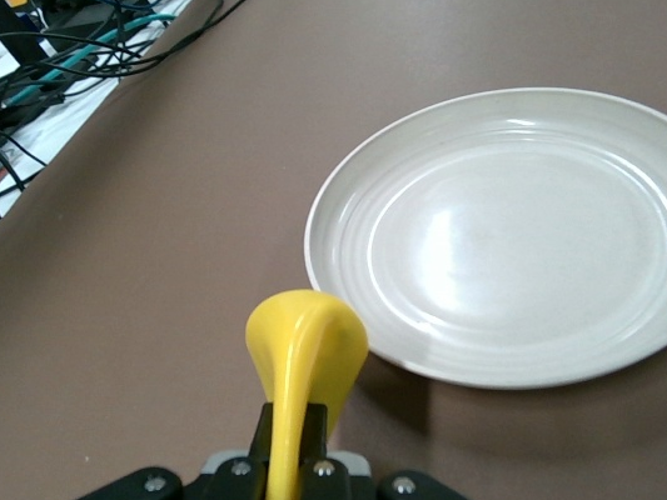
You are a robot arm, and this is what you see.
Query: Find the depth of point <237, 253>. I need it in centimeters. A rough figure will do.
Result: 32 centimeters.
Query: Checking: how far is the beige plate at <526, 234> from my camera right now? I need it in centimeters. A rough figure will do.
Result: 26 centimeters.
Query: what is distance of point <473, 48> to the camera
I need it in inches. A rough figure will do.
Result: 16 inches.
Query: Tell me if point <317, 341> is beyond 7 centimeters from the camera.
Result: Yes.
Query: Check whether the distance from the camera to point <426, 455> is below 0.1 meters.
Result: No.
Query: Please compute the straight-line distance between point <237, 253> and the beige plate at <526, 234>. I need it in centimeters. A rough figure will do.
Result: 18 centimeters.
